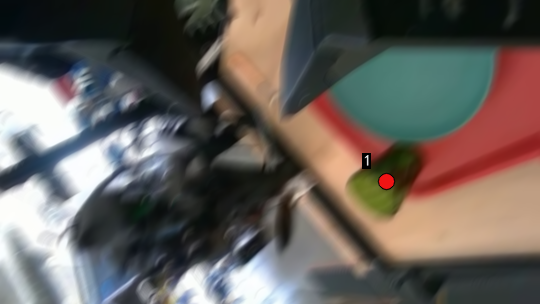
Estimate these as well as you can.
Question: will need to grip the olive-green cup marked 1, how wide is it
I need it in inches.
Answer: 3 in

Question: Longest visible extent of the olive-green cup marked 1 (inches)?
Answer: 5 in

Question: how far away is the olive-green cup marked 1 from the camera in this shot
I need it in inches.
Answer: 16 in

